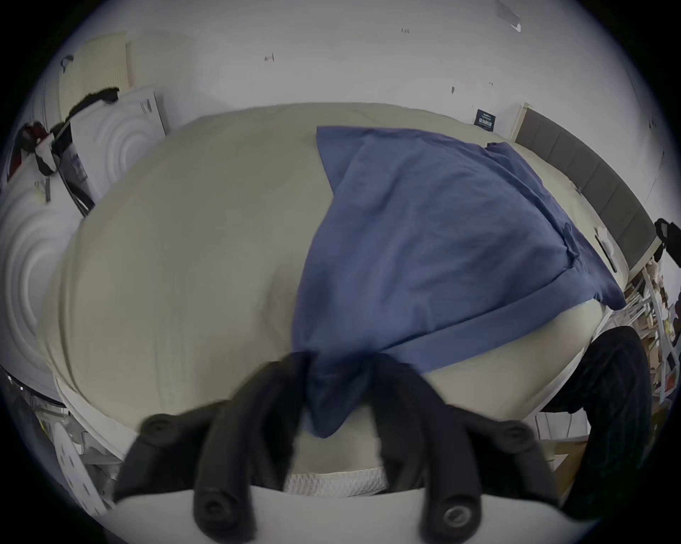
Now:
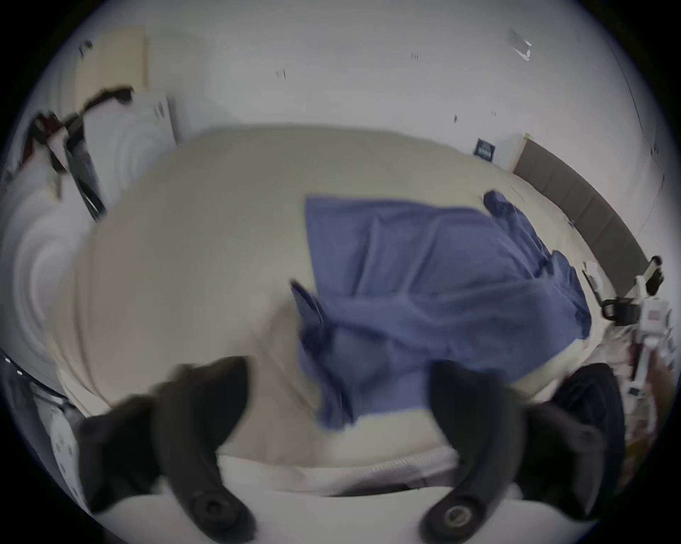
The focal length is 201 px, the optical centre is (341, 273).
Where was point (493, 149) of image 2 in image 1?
[494, 119]
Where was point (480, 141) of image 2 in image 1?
[480, 112]
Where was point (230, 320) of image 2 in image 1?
[224, 288]
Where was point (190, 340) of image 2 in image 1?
[176, 319]
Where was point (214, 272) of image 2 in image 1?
[206, 236]
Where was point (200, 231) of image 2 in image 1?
[191, 199]
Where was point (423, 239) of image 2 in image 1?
[446, 188]
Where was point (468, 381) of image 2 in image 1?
on the gripper
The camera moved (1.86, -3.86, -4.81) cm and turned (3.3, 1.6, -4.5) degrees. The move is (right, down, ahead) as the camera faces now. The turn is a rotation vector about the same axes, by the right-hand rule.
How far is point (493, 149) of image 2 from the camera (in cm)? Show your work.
Match in image 1: (494, 119)
Lens distortion: too large to triangulate
Depth by eye ≈ 93.6 cm
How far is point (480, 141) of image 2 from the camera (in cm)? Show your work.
Match in image 1: (480, 112)
Lens distortion: too large to triangulate
Depth by eye ≈ 91.3 cm
